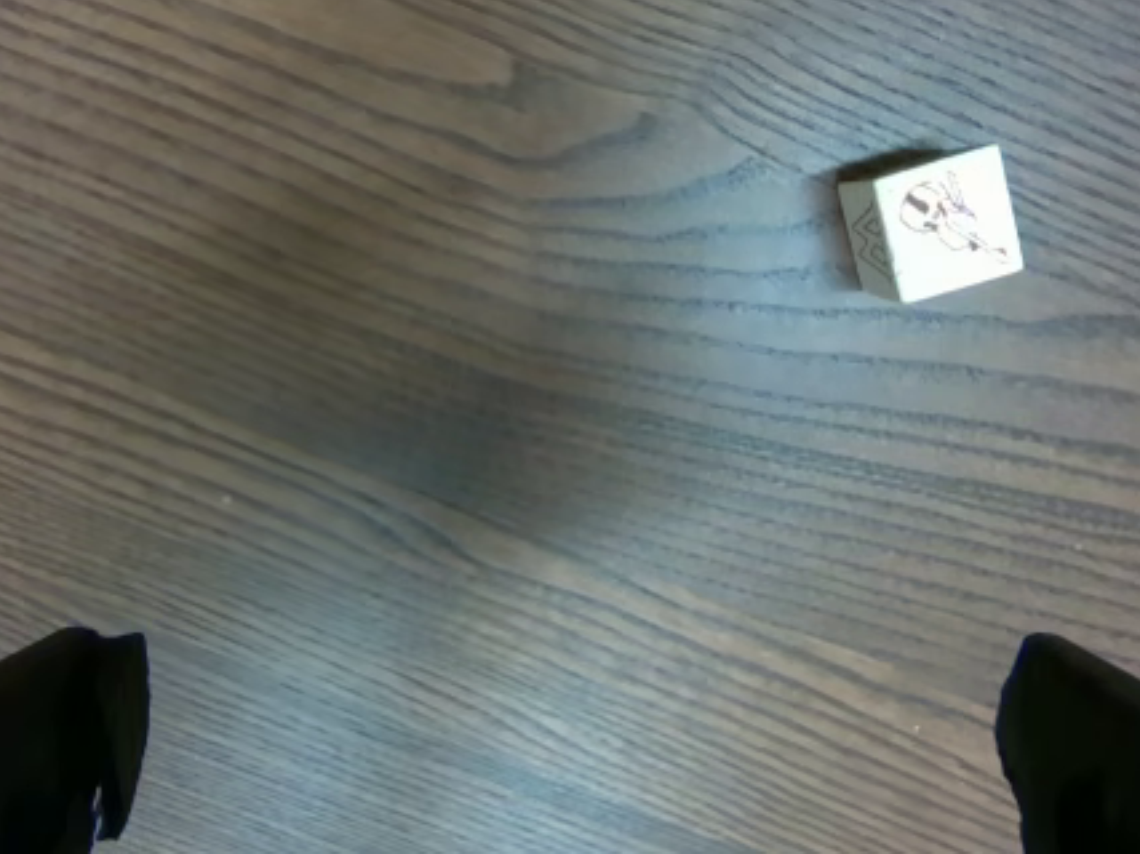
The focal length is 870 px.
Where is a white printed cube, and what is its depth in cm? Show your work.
Location: (930, 222)
Edges: (917, 167), (947, 288)
Size in the image = √((947 - 917)² + (288 - 167)²) = 125 px
Actual size ≈ 3.0 cm
Distance = focal length · actual size / size in the image = 870 · 3.0 / 125 = 20.9 cm
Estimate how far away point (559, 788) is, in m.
0.267
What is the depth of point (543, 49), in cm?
22.7
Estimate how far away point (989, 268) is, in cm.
20.4
